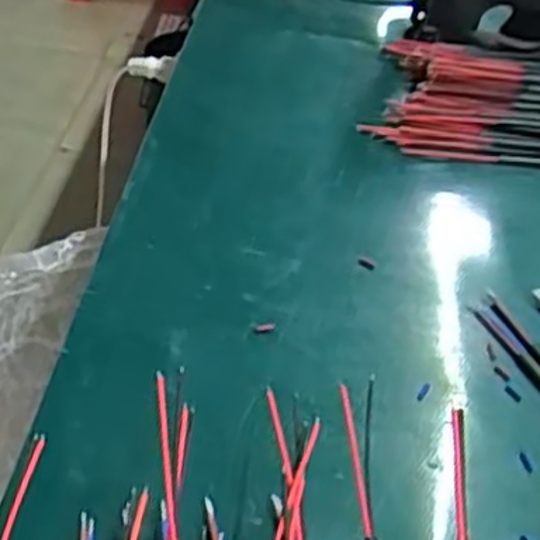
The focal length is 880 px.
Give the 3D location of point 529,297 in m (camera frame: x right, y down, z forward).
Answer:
(0.112, 0.013, 0.398)

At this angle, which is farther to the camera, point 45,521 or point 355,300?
point 355,300

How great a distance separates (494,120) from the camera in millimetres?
490

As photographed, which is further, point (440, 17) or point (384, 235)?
point (440, 17)

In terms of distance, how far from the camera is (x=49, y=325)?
0.518m

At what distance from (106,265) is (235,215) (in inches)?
2.74

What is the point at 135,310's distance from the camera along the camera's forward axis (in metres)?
0.358

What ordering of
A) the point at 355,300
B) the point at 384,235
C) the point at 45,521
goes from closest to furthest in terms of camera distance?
the point at 45,521 < the point at 355,300 < the point at 384,235

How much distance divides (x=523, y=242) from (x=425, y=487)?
15.9cm

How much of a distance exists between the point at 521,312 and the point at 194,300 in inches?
5.54

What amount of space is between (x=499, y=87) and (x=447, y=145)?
0.158 ft

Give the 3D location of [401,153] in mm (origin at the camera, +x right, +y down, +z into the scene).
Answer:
(67, -59, 472)

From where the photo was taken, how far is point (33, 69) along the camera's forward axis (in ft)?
5.939

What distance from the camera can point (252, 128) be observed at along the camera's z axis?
471 millimetres

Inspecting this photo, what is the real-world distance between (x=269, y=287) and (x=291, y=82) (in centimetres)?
17.5

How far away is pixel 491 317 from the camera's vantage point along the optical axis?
38.4cm

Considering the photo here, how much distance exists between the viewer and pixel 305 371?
0.344 m

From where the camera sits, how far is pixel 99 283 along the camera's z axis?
366mm

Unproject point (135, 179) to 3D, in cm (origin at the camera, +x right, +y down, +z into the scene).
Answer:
(-6.4, -4.3, 41.7)

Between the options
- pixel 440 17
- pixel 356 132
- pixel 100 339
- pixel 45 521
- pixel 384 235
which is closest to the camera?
pixel 45 521

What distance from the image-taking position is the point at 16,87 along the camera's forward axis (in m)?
1.755

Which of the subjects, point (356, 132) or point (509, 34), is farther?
point (509, 34)

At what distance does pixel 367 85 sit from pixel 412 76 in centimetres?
2.5
